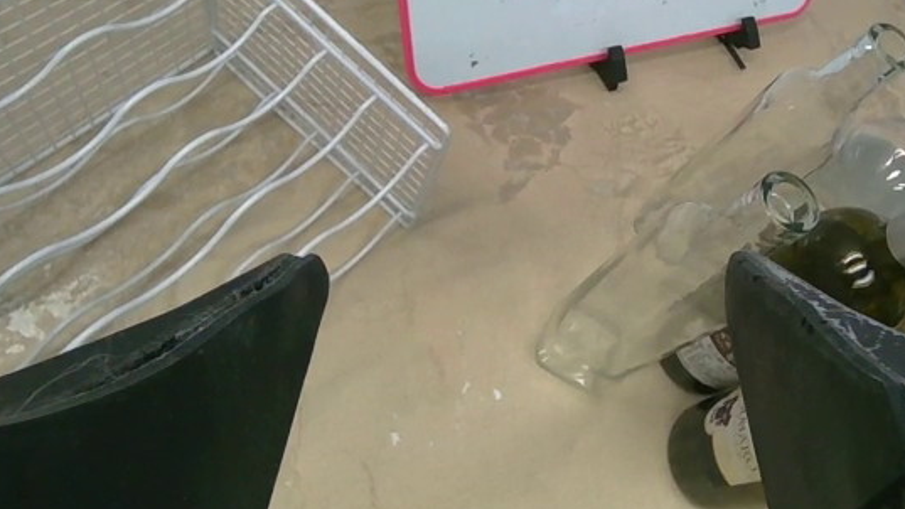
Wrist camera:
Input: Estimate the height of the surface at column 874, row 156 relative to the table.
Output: It's 14.2 centimetres up.
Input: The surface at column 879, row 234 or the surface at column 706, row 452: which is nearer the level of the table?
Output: The surface at column 706, row 452 is lower.
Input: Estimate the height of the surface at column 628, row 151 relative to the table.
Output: Its height is 0.0 centimetres.
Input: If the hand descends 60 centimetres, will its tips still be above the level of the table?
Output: No
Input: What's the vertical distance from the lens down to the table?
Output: The camera is at 48.7 centimetres.
